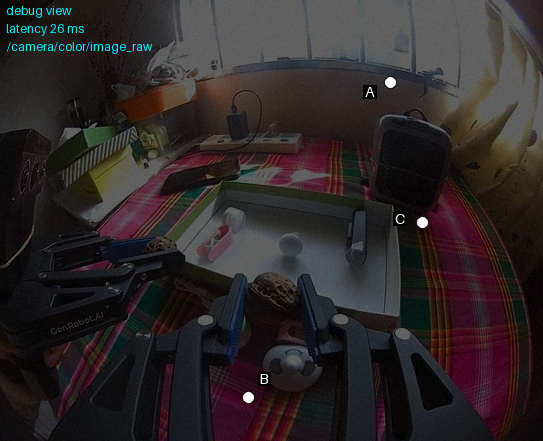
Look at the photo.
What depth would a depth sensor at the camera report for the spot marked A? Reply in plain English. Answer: From the look of it, the spot marked A is 14.1 inches from the camera.
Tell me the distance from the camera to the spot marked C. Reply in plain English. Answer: The depth at the spot marked C is 9.6 inches.
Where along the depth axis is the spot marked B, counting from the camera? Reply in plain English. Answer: Measured from the camera, the spot marked B is 4.9 inches away.
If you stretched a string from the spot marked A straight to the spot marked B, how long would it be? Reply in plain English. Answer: The distance of the spot marked A from the spot marked B is about 24.8 inches.
